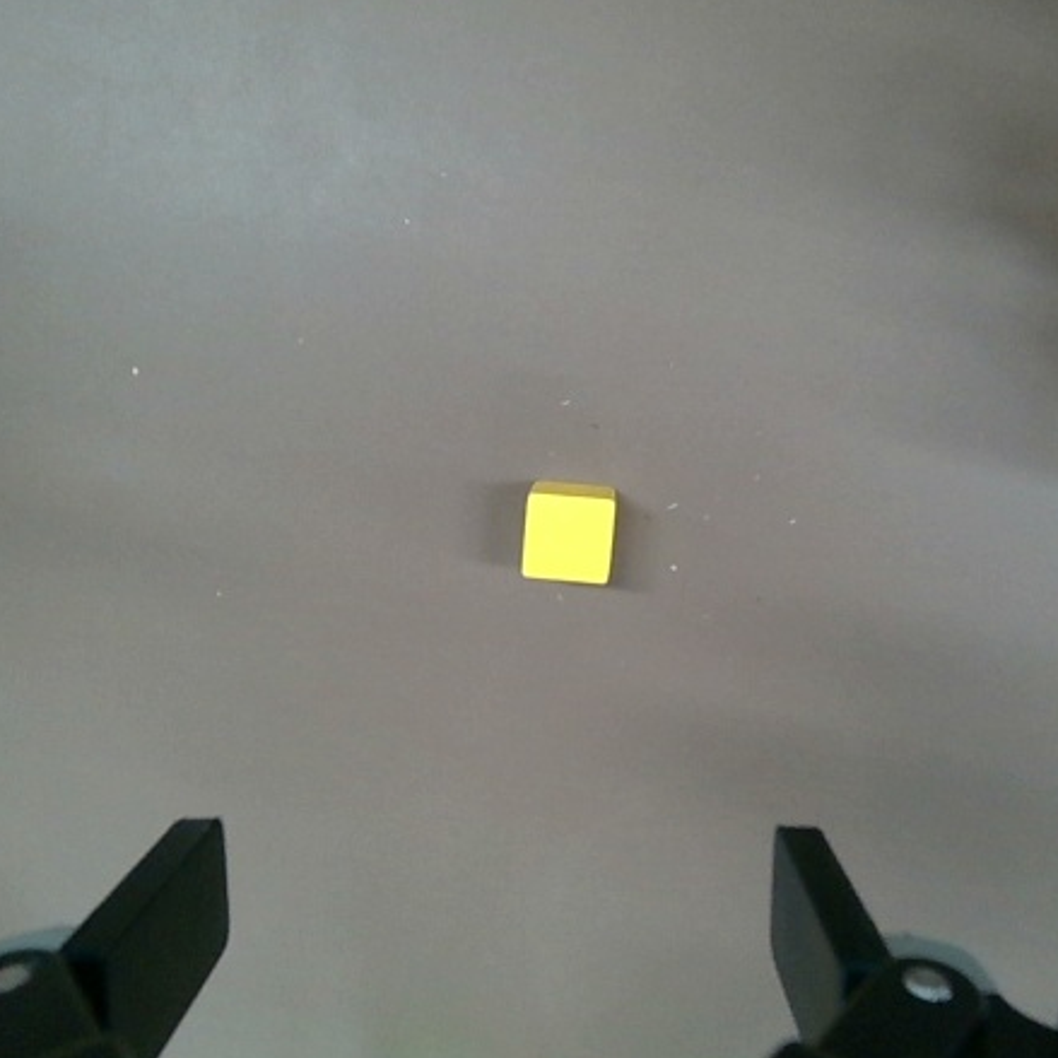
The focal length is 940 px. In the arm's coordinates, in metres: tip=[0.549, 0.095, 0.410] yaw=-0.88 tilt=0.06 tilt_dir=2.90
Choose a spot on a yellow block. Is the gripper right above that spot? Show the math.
Yellow block: pixel (572, 519)
Spot straight below the gripper: (577, 516)
Gap right in the image ≈ -0.003 m
Gap up in the image ≈ -0.002 m
Image right, in the arm's axes = (cos(yaw), sin(yaw)) = (cos(-0.88), sin(-0.88)) = (0.637, -0.771)
Image up, in the arm's axes = (-sin(yaw), cos(yaw)) = (0.771, 0.637)
Move = gap right · image right + gap up · image up = -0.003 · (0.637, -0.771) + (-0.002) · (0.771, 0.637) = (-0.003, 0.001) m
Goal = tip + move = (0.549, 0.095) + (-0.003, 0.001) = (0.546, 0.096) m
Distance to move = √((-0.003)² + 0.001²) = 0.003 m
Lined up (within 0.02 m)? 0.003 < 0.02, so yes
